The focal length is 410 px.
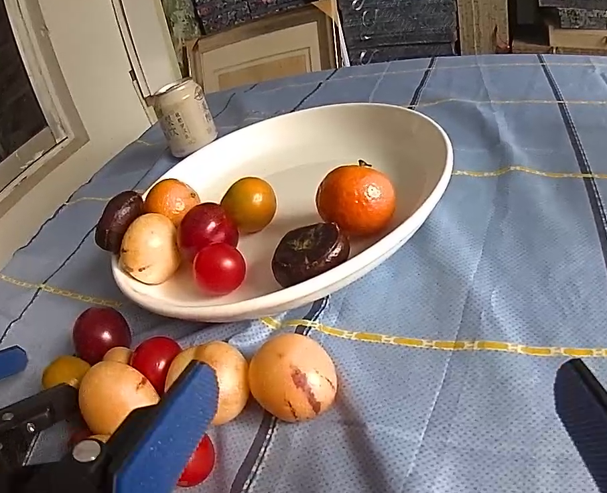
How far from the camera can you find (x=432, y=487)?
0.132m

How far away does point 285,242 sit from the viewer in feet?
0.757

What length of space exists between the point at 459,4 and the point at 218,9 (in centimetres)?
95.6

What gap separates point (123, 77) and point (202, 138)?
1.148 m

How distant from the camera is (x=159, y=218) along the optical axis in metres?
0.265

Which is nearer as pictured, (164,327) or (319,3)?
(164,327)

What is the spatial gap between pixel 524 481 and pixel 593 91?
42.8cm

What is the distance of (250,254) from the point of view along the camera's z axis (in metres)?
0.273

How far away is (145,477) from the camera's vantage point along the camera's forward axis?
7.3cm

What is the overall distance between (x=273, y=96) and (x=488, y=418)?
567mm

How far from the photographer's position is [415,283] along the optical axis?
219mm

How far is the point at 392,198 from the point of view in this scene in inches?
8.99

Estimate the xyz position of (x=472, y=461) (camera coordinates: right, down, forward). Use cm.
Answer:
(6.2, 8.4, 13.4)

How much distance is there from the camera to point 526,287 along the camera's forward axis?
0.625 feet

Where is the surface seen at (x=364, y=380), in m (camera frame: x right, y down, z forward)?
(0.026, 0.062, 0.180)

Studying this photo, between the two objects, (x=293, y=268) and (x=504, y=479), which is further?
(x=293, y=268)

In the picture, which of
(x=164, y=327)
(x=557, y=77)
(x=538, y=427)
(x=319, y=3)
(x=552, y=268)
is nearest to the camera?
(x=538, y=427)

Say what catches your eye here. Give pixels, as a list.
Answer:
- red tomato [197,462]
